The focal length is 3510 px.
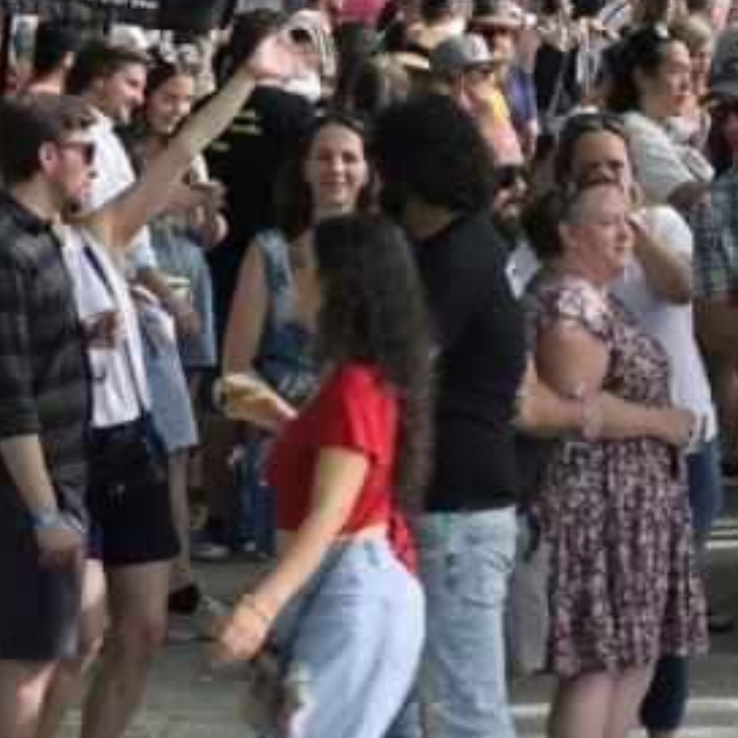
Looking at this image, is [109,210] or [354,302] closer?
[354,302]

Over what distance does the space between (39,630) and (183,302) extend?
3.33 metres

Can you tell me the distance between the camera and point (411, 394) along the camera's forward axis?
6453mm

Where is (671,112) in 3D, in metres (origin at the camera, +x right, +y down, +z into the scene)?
(0.95, -0.81, 11.02)

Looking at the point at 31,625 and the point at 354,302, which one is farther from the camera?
the point at 31,625

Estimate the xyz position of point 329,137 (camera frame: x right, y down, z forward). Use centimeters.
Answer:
(-10, -58, 876)

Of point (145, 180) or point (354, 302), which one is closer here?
point (354, 302)

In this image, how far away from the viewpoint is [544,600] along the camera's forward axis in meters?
7.99

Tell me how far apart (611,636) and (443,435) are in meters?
1.17

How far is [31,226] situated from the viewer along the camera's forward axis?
786cm

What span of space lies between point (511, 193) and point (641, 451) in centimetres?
315

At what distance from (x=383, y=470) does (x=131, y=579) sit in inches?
83.5

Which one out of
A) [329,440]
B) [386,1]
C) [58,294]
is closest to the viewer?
[329,440]

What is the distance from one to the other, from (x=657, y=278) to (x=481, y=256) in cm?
166

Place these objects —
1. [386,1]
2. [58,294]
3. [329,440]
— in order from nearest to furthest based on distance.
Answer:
[329,440]
[58,294]
[386,1]

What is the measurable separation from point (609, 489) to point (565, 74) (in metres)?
13.3

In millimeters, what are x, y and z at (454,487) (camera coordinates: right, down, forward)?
(170, 234, 6993)

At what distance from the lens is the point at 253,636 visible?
619 centimetres

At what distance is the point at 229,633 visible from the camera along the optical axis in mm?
6176

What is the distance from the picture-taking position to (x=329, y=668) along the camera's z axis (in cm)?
636

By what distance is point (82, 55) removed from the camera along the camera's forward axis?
1091 centimetres

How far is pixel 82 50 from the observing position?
11.0 meters

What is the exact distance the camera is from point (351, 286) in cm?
637
